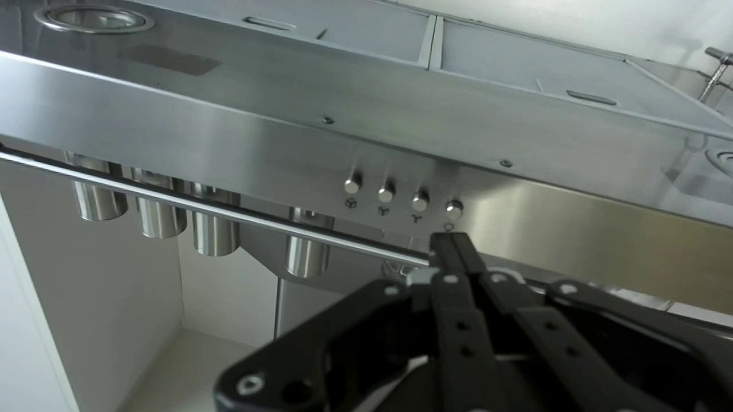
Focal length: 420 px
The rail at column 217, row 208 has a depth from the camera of 258 mm.
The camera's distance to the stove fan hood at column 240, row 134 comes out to 208 mm.
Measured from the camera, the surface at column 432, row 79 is 301 mm away.
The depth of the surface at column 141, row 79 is 210 mm.
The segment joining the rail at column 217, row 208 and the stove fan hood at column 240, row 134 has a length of 68 mm.
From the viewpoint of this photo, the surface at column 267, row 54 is 280 mm away.
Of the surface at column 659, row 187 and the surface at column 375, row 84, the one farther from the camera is the surface at column 375, row 84.
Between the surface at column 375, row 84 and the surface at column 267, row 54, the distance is 77 mm.
